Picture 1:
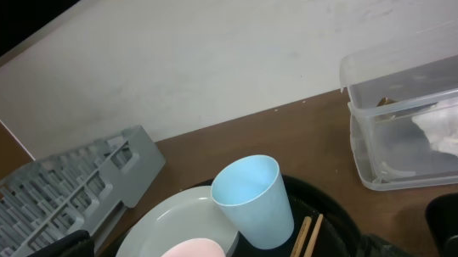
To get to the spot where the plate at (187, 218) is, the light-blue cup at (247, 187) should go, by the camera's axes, 8 cm to the left, 6 cm down and 9 cm forward.
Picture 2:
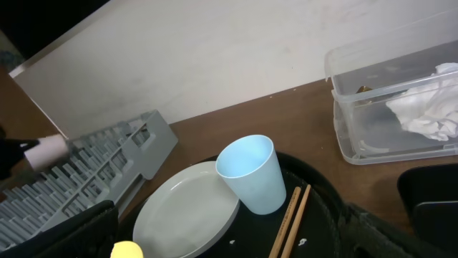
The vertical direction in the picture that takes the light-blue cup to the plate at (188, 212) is down.
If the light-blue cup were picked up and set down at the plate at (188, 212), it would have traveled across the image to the left.
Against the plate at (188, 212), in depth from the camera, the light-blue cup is closer.
